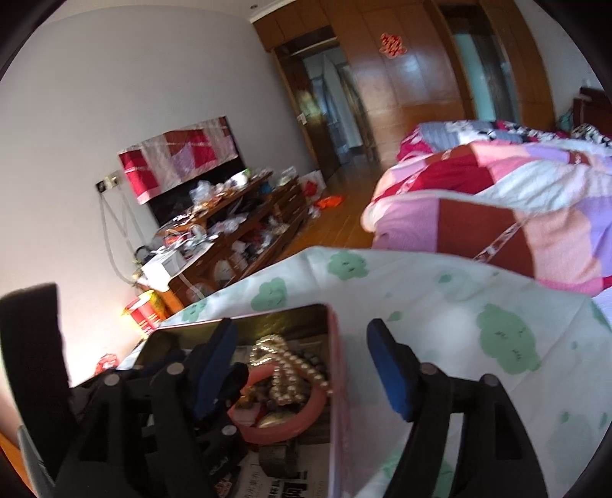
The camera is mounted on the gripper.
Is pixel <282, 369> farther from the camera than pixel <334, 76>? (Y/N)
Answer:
N
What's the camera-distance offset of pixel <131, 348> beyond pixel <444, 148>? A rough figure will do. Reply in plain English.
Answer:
Along the depth axis, pixel <131, 348> lies beyond pixel <444, 148> by 32 cm.
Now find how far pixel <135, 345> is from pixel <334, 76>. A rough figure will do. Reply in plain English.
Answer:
The segment joining pixel <334, 76> and pixel <135, 345> has a length of 433 cm.
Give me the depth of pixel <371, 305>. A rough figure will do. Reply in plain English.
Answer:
The distance from the camera to pixel <371, 305> is 21 cm.
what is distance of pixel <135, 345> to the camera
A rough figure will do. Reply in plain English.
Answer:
The scene depth at pixel <135, 345> is 115 cm.
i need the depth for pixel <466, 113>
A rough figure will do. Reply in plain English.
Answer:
From the lens, pixel <466, 113> is about 171 cm away.
